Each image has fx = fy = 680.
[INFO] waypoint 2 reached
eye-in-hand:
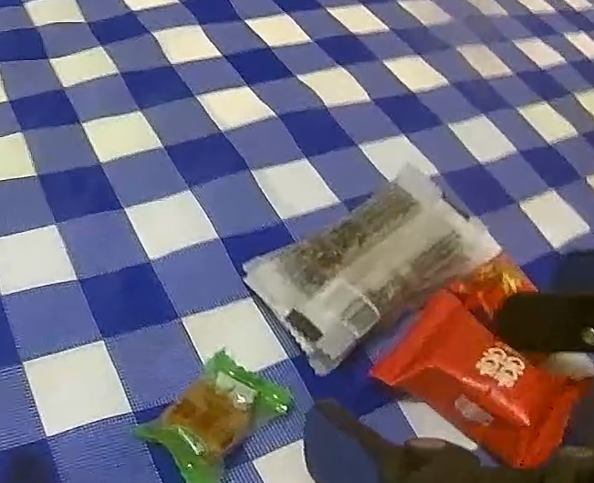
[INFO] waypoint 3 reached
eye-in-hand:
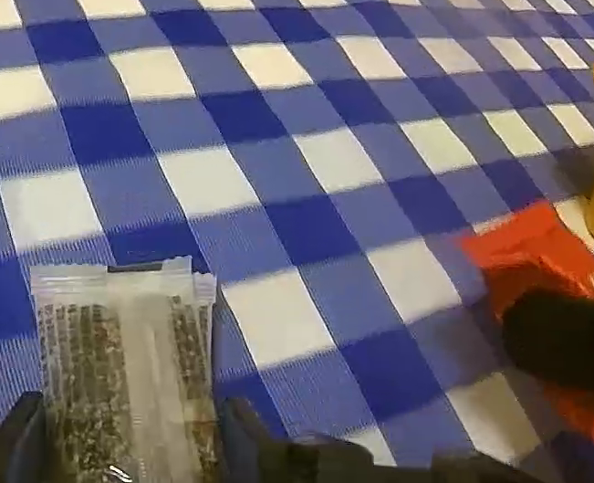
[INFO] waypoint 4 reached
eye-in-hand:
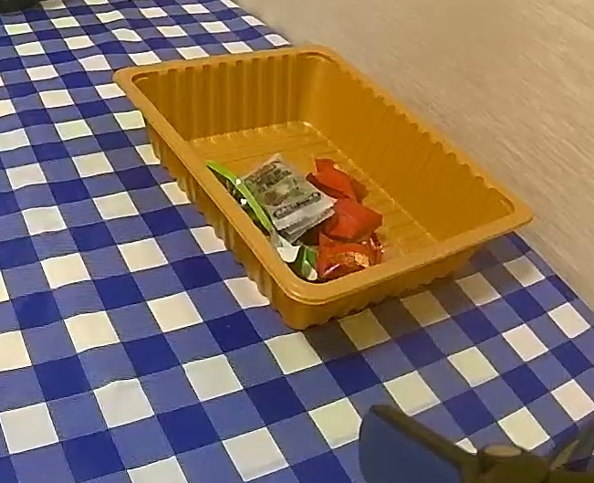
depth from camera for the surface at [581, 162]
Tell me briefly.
Maybe 493 mm.
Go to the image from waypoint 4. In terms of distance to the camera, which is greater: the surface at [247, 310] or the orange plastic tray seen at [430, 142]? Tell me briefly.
The more distant is the orange plastic tray seen at [430, 142].
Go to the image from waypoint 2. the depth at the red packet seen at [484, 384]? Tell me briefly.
Depth: 197 mm.
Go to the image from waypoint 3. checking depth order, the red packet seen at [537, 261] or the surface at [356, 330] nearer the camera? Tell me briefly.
The red packet seen at [537, 261], it seems.
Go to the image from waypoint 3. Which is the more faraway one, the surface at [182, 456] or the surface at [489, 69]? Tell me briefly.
The surface at [489, 69] lies farther out.
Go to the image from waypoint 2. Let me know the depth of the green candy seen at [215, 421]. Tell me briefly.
188 mm.
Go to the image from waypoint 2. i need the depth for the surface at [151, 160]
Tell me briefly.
Roughly 271 mm.
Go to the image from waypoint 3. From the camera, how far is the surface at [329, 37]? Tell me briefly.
Its depth is about 306 mm.
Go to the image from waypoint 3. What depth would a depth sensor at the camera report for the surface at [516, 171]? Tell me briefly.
About 292 mm.
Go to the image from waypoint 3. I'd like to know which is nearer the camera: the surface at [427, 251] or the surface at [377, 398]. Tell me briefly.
The surface at [377, 398].
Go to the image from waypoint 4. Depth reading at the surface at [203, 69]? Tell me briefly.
The depth is 544 mm.
